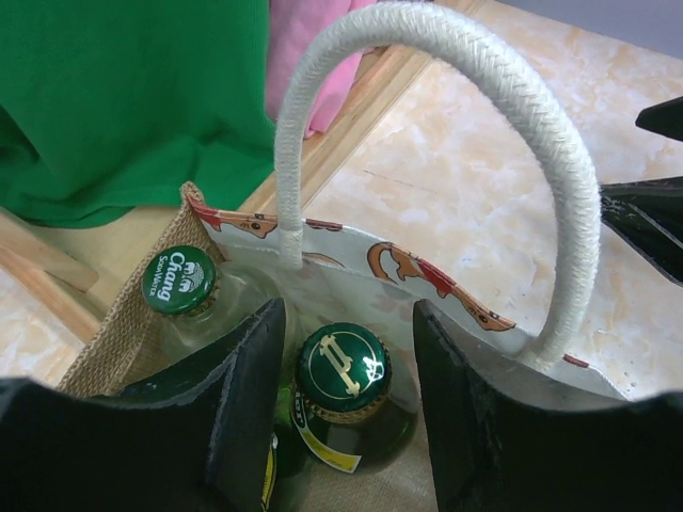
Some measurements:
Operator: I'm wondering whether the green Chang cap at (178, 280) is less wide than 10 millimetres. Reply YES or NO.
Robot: NO
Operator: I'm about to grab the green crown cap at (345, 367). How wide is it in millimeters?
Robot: 25
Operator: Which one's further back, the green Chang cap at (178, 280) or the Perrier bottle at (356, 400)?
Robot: green Chang cap
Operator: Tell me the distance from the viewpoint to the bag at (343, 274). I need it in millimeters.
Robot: 202
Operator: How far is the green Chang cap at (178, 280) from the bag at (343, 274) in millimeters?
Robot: 79
